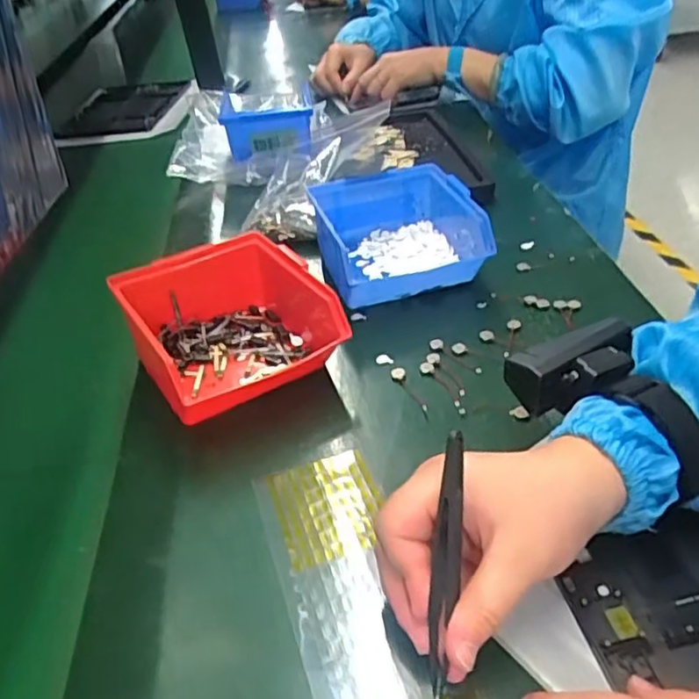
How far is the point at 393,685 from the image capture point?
11.05 inches

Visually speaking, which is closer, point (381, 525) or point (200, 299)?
point (381, 525)

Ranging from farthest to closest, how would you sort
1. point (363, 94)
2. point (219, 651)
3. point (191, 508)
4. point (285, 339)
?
point (363, 94)
point (285, 339)
point (191, 508)
point (219, 651)

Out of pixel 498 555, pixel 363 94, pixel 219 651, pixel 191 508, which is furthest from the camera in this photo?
pixel 363 94

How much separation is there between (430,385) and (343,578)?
0.155 m

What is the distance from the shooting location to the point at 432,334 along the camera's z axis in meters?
0.477

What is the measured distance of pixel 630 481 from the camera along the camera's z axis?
0.291 metres

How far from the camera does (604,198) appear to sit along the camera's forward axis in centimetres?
88.1

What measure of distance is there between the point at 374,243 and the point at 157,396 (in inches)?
9.67

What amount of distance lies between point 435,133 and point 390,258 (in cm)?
25.4

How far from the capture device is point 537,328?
1.551 ft

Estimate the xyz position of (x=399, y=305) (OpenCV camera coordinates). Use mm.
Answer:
(41, -36, 517)

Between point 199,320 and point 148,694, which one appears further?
point 199,320

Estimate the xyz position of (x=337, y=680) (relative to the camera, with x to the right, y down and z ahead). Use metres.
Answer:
(-0.005, 0.149, 0.286)

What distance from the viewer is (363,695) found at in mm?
280

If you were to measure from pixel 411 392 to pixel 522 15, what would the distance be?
1.831 ft

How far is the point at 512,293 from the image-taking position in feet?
1.672

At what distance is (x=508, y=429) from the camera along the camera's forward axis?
400 mm

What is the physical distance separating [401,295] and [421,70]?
0.433m

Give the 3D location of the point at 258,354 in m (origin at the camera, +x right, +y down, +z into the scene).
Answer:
(-0.066, 0.004, 0.463)

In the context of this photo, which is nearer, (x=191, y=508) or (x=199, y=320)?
(x=191, y=508)

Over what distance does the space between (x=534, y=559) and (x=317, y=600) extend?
0.111 m

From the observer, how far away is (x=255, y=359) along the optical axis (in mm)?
460
